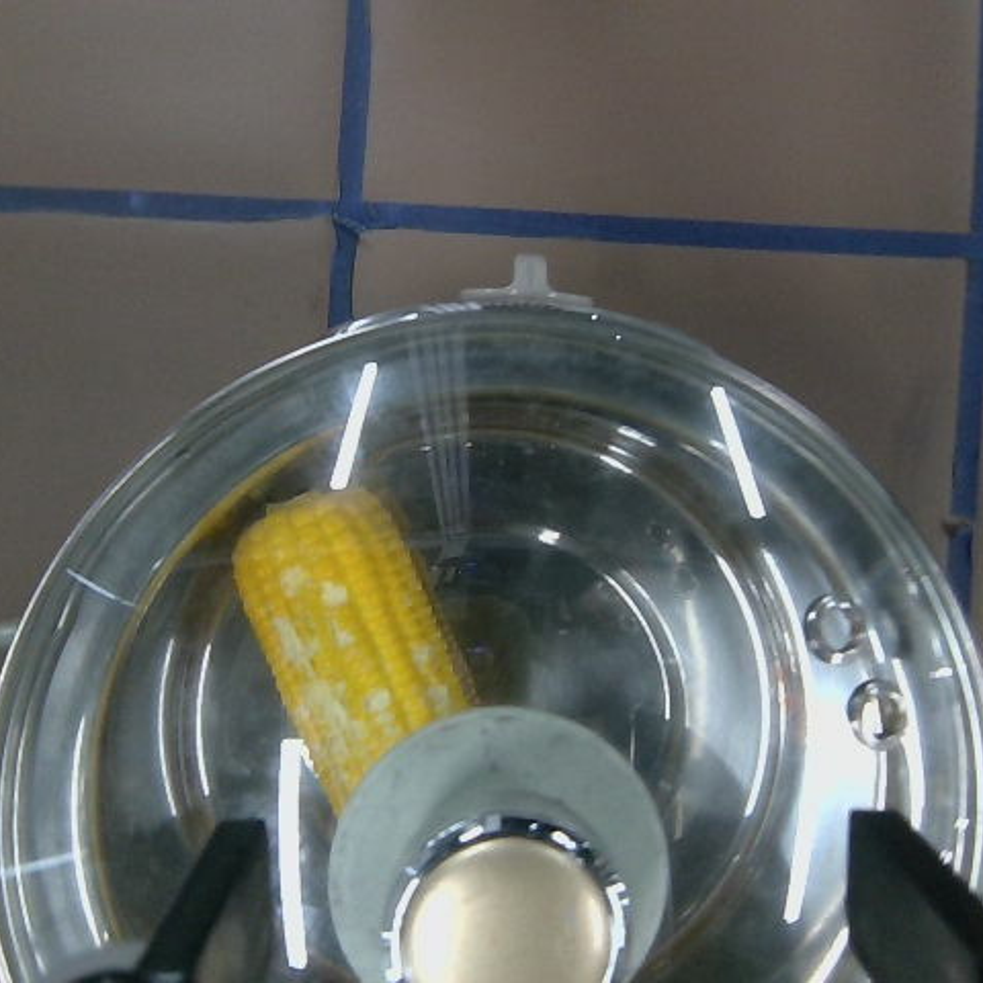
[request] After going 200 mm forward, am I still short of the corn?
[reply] nope
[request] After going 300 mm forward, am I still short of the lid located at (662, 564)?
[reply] nope
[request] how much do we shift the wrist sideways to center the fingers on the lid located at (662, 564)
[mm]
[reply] 44 right
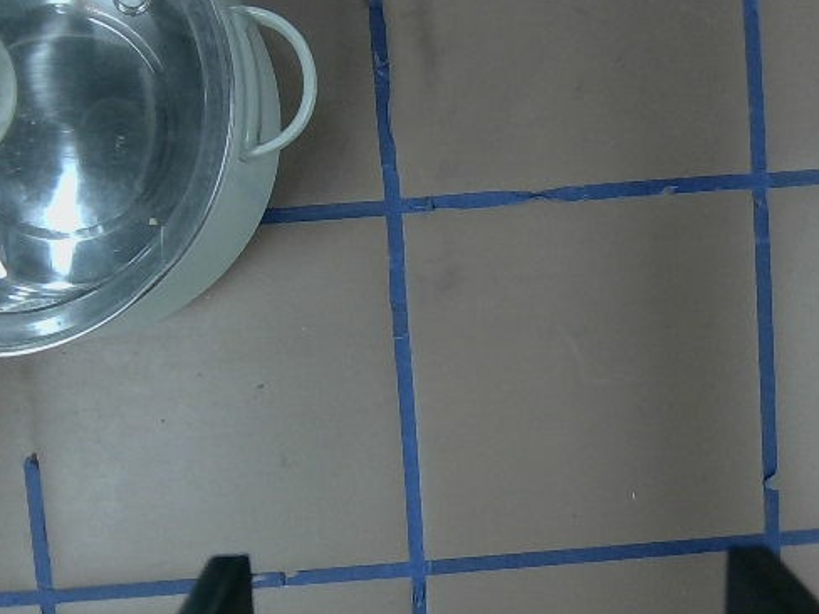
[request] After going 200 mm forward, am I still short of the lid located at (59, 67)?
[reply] yep
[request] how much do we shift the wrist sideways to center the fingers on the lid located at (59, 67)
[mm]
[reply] 203 left
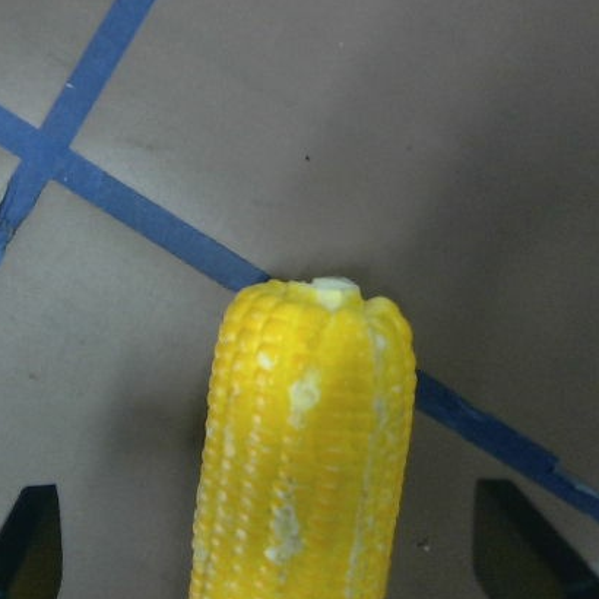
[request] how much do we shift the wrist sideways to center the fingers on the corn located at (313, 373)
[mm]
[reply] 11 right
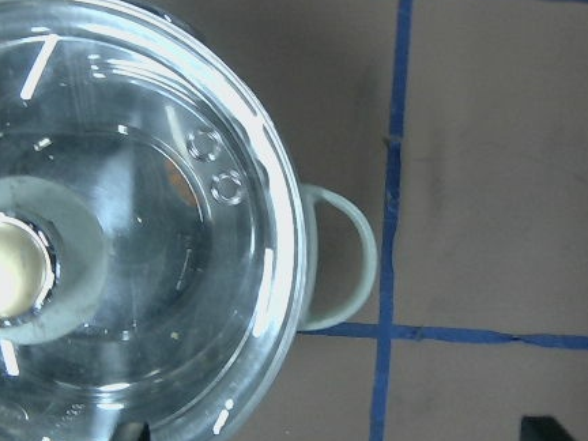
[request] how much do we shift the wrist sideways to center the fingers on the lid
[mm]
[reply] 111 left
